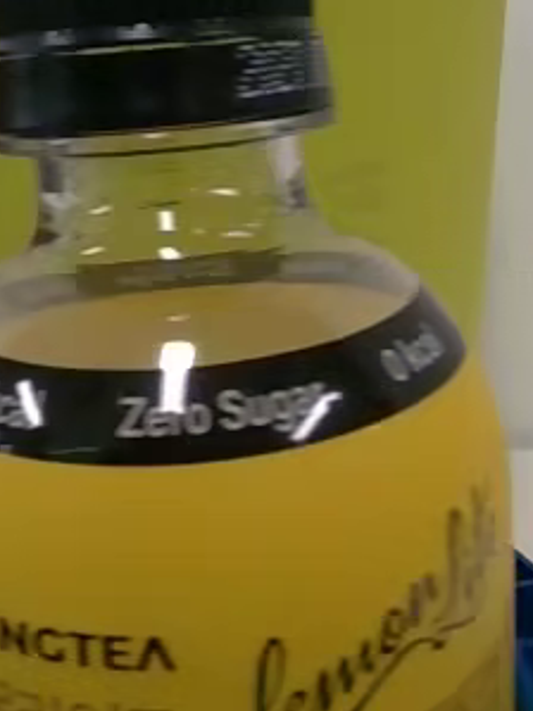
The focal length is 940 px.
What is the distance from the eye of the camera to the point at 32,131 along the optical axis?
0.299ft

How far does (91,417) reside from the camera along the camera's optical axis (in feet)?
0.275

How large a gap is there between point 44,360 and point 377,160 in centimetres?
15.7

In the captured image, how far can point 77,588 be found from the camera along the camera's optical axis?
82mm

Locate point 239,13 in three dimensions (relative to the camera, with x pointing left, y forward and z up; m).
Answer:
(0.003, 0.087, 0.033)

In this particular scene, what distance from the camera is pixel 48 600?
8.3cm

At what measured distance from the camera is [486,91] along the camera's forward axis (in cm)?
25.9

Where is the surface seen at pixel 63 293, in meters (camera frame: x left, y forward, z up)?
(0.020, 0.092, 0.006)

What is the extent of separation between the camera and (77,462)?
0.271 feet

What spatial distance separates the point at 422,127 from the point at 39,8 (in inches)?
6.36

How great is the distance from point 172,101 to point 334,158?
0.460ft

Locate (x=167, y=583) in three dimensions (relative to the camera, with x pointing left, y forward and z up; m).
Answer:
(0.009, 0.081, -0.019)

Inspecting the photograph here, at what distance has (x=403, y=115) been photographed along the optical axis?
0.749ft

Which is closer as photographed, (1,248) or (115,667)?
(115,667)

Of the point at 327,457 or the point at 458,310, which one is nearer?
the point at 327,457

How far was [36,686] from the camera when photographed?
8.6 cm

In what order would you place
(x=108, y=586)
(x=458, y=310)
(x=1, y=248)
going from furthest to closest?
(x=458, y=310) > (x=1, y=248) > (x=108, y=586)

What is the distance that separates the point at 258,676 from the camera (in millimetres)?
84

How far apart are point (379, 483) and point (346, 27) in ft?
0.492

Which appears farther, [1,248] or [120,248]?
[1,248]

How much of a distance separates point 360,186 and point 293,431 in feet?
0.508

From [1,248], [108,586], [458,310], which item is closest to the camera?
[108,586]

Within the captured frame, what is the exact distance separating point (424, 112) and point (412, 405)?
0.159m
